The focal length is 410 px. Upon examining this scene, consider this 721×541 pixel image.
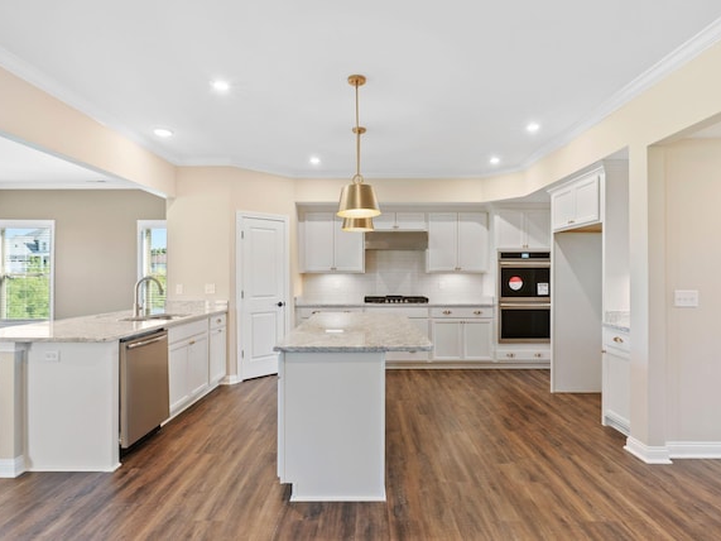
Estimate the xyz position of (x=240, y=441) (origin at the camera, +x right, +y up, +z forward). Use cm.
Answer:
(-94, -134, 321)

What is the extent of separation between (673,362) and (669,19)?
86.4 inches

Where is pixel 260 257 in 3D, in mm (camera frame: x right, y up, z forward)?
(-1246, 166, 5140)

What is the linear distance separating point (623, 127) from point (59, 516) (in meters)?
4.44

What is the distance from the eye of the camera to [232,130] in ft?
13.0

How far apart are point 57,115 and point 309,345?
259 centimetres

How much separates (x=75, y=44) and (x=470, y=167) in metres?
4.20

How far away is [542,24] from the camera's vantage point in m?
2.20

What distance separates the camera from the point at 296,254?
225 inches

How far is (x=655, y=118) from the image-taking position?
107 inches

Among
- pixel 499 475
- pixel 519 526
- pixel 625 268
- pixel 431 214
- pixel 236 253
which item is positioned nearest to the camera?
pixel 519 526

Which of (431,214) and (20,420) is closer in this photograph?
(20,420)

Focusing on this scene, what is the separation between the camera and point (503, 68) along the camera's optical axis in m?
2.70

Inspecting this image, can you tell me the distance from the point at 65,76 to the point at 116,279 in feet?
12.8

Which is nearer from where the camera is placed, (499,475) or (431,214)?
(499,475)

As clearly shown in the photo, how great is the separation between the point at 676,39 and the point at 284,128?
2.97 m

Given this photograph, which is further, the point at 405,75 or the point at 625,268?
the point at 625,268

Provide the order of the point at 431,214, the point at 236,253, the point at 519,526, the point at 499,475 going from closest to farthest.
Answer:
the point at 519,526, the point at 499,475, the point at 236,253, the point at 431,214

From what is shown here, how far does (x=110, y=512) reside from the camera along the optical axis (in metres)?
2.28

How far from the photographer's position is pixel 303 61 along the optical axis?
2623 millimetres

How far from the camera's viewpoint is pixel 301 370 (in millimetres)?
2392

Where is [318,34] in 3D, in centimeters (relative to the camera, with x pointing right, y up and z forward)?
(-24, 134, 233)

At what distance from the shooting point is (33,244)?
6.18 m
